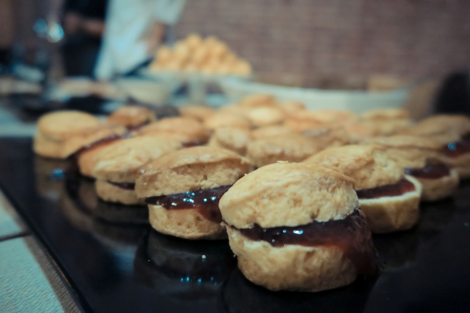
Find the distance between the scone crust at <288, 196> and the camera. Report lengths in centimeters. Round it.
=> ~22 cm.
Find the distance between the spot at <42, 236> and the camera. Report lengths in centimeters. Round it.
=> ~27 cm.
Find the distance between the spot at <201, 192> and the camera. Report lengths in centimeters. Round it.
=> ~27 cm.
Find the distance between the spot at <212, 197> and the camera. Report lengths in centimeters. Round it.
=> ~27 cm.
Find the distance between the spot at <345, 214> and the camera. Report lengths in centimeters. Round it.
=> ~23 cm.
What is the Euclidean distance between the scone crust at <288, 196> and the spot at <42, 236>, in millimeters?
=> ~130 mm.
